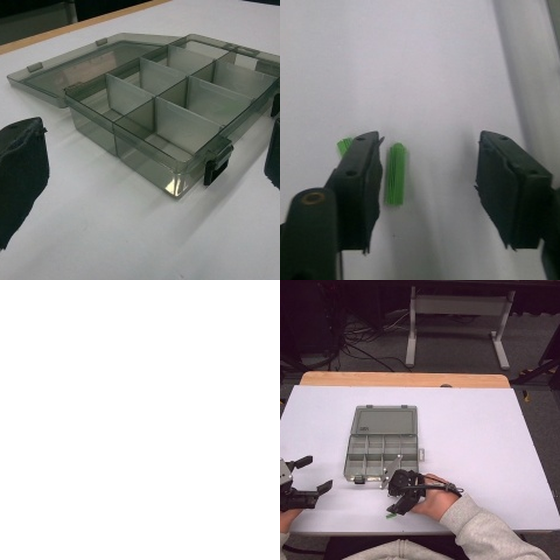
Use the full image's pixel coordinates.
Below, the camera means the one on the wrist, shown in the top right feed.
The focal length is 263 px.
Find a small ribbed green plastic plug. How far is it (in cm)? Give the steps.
Location: (395, 173)
Edge pixels: (394, 204), (397, 143)
Size in the image = sqrt((397 - 394)^2 + (204 - 143)^2) = 61 px
Real size ≈ 2.6 cm
Depth = focal length * real size / size in the image = 263 * 2.6 / 61 = 11.2 cm
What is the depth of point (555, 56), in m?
0.116
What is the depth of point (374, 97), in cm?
12.1
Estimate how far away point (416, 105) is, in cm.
11.8
